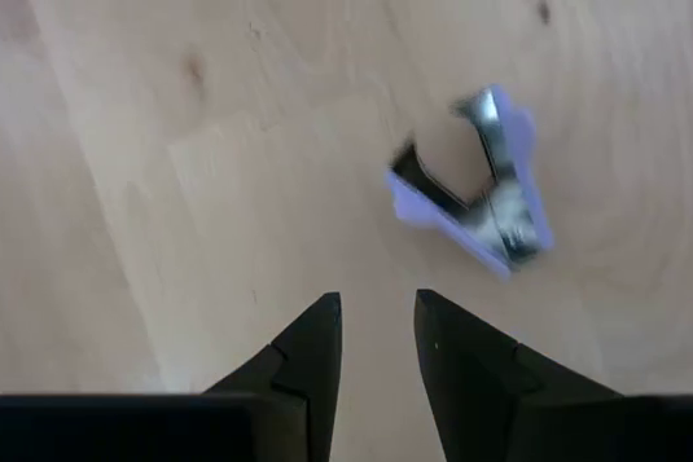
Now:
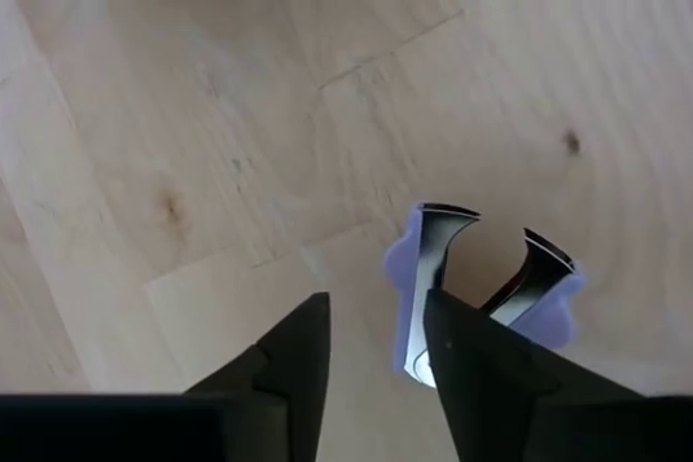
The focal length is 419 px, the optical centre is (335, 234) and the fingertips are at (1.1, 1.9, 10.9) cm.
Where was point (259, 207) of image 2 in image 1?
[273, 73]
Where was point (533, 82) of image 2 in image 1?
out of view
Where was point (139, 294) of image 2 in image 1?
[163, 154]
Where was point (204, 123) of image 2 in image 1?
out of view
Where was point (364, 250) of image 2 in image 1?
[363, 117]
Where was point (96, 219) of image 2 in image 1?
[128, 85]
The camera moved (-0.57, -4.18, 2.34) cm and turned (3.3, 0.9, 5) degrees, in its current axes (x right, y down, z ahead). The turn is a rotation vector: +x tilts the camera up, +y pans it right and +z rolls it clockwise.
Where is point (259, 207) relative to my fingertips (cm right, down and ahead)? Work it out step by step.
In image 1: (273, 73)
Lens distortion: small
Corrected for the turn = (273, 73) rotated by (-3.3, -0.9, -5) degrees = (255, 106)
Shift in y = 106 − 207 = -101 px
Pixels from centre = 106 − 234 = -128 px
Depth = (focal length × move down − pixels from centre × move ahead) / shift = (419 × (-4.18) − (-128) × 2.34) / (-101) = (-1751.42 − (-299.52)) / (-101) = -1451.9 / (-101) = 14.4 cm
Right of the camera = (x − centre x) × depth / focal length = (259 − 335) × 14.4 / 419 = -2.6 cm
Down from the camera = (y − centre y) × depth / focal length = (207 − 234) × 14.4 / 419 = -0.9 cm
From the fingertips = (right, down, depth) − fingertips = (-2.6, -0.9, 14.4) − (1.1, 1.9, 10.9) = (-3.7, -2.8, 3.5) cm
Between the fingers? no
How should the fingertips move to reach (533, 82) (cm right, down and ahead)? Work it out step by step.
In image 1: out of view, so can't triangulate
Depth by eye ≈ 11.4 cm
Right of the camera = (x − centre x) × depth / focal length = (533 − 335) × 11.4 / 419 = 5.4 cm
Down from the camera = (y − centre y) × depth / focal length = (82 − 234) × 11.4 / 419 = -4.1 cm
From the fingertips = (right, down, depth) − fingertips = (5.4, -4.1, 11.4) − (1.1, 1.9, 10.9) = (4.3, -6.0, 0.5) cm
Between the fingers? no
